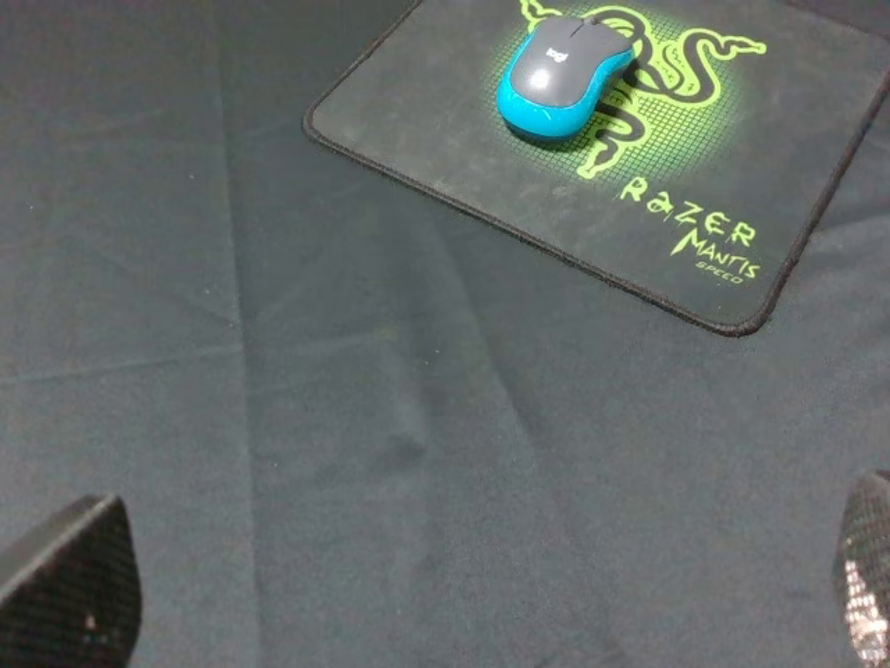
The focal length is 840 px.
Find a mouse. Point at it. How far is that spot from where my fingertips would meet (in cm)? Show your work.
Where the fingertips would meet: at (474, 544), depth ≈ 12.4 cm
Mouse: at (558, 75), depth ≈ 44.3 cm
Ahead = object depth − fingertip depth = 44.3 − 12.4 = 31.9 cm
Right of the fingertips ≈ 5.2 cm
Down from the fingertips ≈ -16.7 cm
Straight-line distance = √(ahead² + right² + down²) = √(31.9² + 5.2² + (-16.7)²) = 36.4 cm
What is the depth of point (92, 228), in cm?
43.2
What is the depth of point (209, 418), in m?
0.37
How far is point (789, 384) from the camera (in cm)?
38.8
